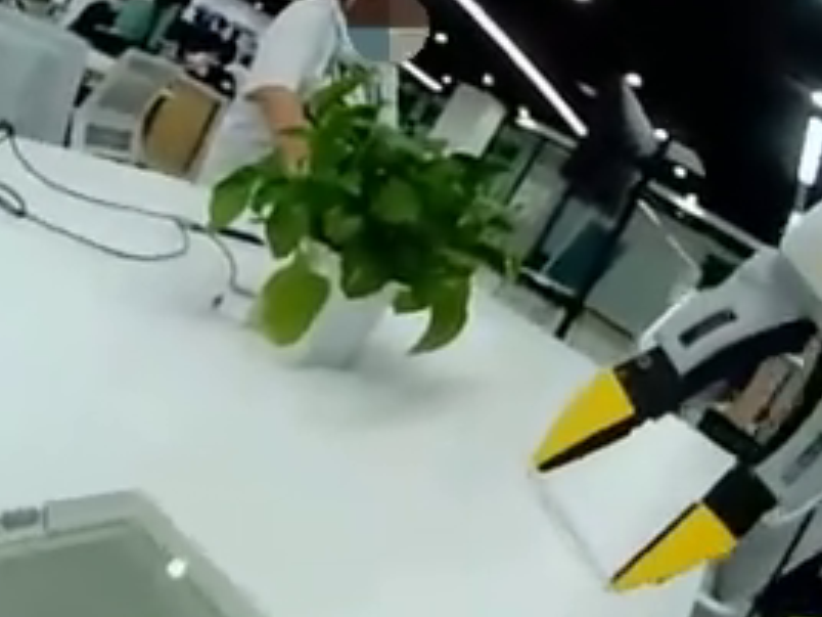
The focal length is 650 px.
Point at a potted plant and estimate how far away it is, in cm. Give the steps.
Location: (384, 219)
Edge pixels: (265, 333), (447, 150)
Size in pixels = √((447 − 265)² + (333 − 150)²) = 258 px
Actual size ≈ 27.6 cm
Depth = focal length × actual size / size in pixels = 650 × 27.6 / 258 = 69.5 cm
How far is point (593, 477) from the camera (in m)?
0.887
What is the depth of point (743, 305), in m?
0.247
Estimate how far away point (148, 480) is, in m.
0.370
